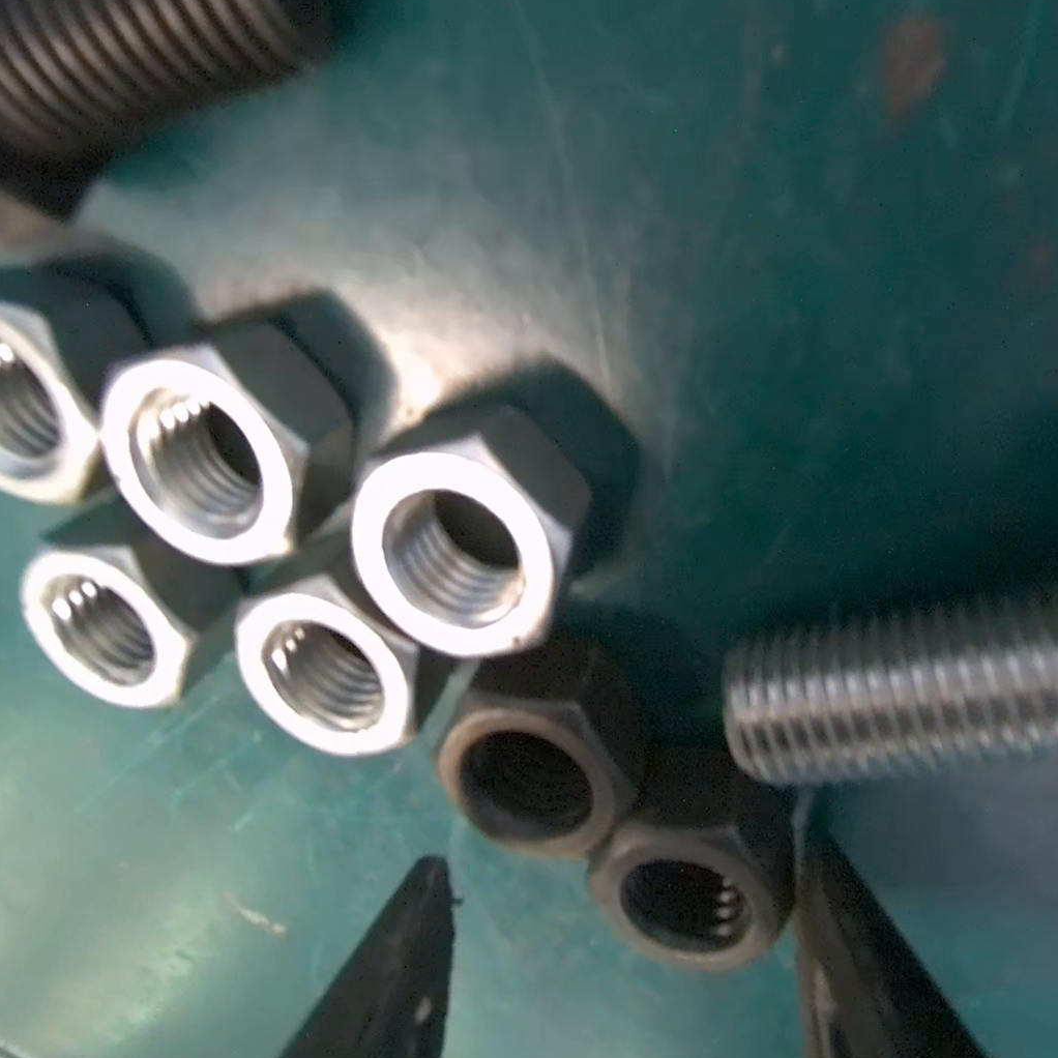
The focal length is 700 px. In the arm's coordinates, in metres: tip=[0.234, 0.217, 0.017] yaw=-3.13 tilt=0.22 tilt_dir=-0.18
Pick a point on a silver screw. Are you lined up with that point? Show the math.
Silver screw: at (979, 691)
Spot straight below the gripper: (626, 926)
Error right in the picture ~ 0.033 m
Error up in the picture ~ 0.048 m
Picture right, in the arm's axes = (cos(yaw), sin(yaw)) = (cos(-3.13), sin(-3.13)) = (-1.000, -0.012)
Picture up, in the arm's axes = (-sin(yaw), cos(yaw)) = (0.012, -1.000)
Move = error right * picture right + error up * picture up = 0.033 * (-1.000, -0.012) + 0.048 * (0.012, -1.000) = (-0.032, -0.048) m
New position = tip + move = (0.234, 0.217) + (-0.032, -0.048) = (0.202, 0.169) m
Distance to move = sqrt((-0.032)**2 + (-0.048)**2) = 0.058 m
Lined up (within 0.02 m)? 0.058 >= 0.02, so no
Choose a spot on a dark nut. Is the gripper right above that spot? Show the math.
Dark nut: at (692, 900)
Spot straight below the gripper: (626, 926)
Error right in the picture ~ 0.009 m
Error up in the picture ~ 0.008 m
Picture right, in the arm's axes = (cos(yaw), sin(yaw)) = (cos(-3.13), sin(-3.13)) = (-1.000, -0.012)
Picture up, in the arm's axes = (-sin(yaw), cos(yaw)) = (0.012, -1.000)
Move = error right * picture right + error up * picture up = 0.009 * (-1.000, -0.012) + 0.008 * (0.012, -1.000) = (-0.009, -0.008) m
New position = tip + move = (0.234, 0.217) + (-0.009, -0.008) = (0.225, 0.209) m
Distance to move = sqrt((-0.009)**2 + (-0.008)**2) = 0.012 m
Lined up (within 0.02 m)? 0.012 < 0.02, so yes
